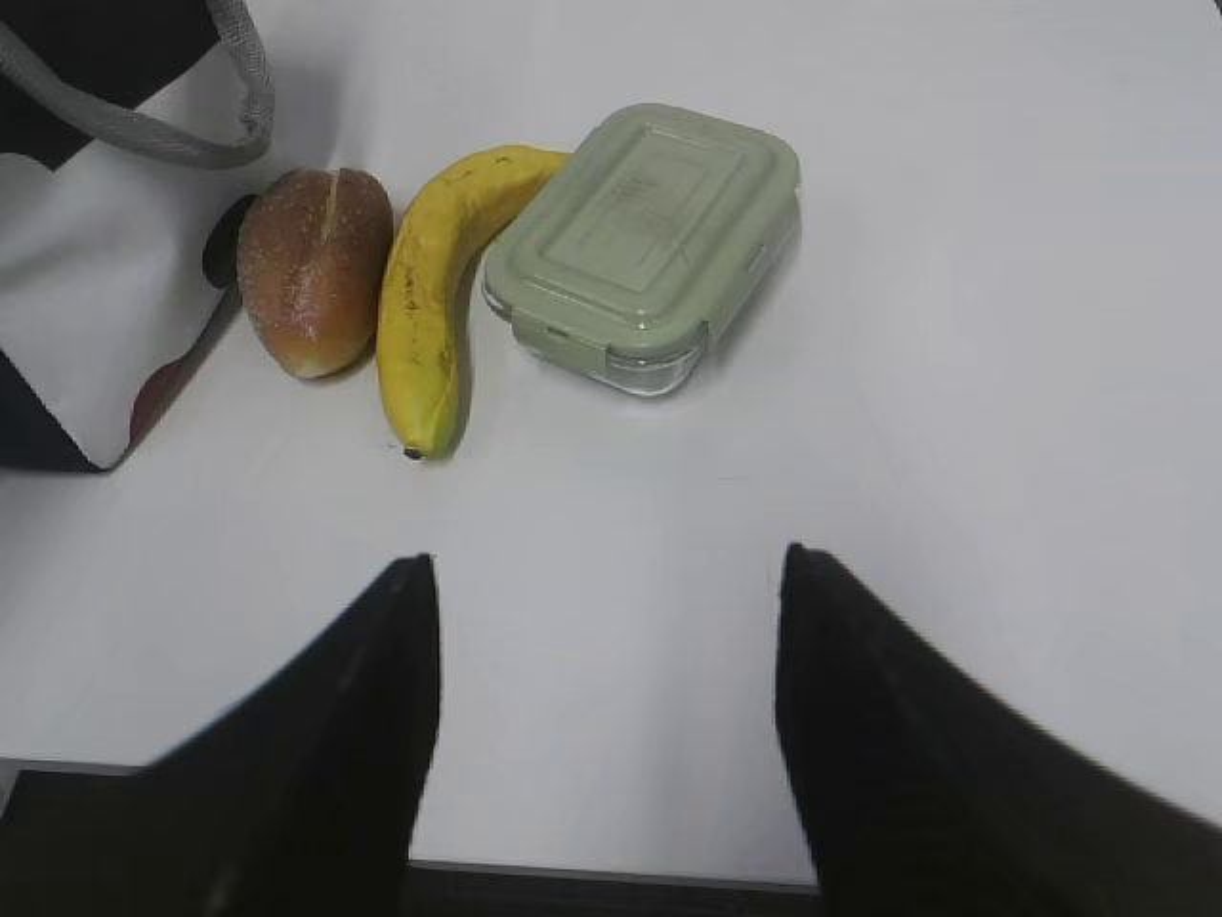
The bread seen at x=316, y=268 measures 2.4 in across.
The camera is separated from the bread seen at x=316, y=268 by 16.2 in.
